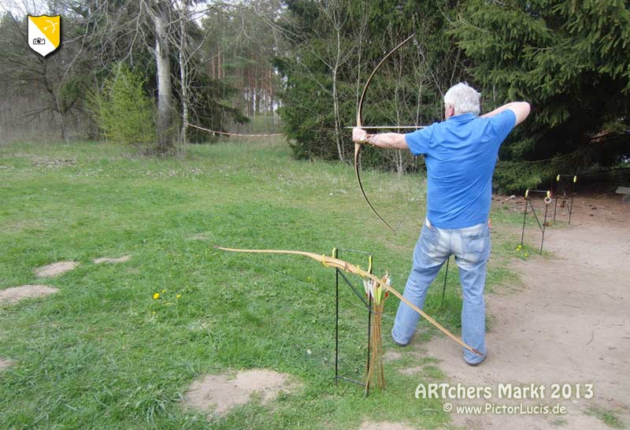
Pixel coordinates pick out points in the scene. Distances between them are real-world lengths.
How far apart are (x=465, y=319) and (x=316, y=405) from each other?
1057 millimetres

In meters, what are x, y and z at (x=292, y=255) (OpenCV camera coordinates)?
(-0.24, 0.44, 4.68)

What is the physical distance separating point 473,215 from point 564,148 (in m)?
8.51

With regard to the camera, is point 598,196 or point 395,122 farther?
point 395,122

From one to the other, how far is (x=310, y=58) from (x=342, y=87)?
157 centimetres

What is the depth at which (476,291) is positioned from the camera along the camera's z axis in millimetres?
2582

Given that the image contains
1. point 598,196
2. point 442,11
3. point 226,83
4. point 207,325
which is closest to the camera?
point 207,325

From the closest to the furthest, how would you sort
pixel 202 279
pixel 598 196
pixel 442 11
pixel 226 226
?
pixel 202 279 → pixel 226 226 → pixel 598 196 → pixel 442 11

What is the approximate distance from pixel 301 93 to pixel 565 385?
13.3 metres

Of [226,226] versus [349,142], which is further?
[349,142]

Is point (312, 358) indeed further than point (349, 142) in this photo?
No

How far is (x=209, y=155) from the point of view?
14.7 metres

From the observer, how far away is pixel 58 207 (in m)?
6.41

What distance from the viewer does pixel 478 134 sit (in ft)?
7.72

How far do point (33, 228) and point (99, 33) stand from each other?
21.8 ft

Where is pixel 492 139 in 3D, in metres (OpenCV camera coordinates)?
(0.97, -0.42, 2.38)

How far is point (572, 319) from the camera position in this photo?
3.38 metres

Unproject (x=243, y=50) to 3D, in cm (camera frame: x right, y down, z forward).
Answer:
(-361, -831, 2197)

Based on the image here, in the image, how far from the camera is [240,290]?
3621mm

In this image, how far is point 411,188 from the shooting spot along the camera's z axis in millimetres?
9164

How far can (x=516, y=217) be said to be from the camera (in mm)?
7297

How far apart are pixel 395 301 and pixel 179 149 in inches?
440

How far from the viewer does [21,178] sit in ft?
28.8
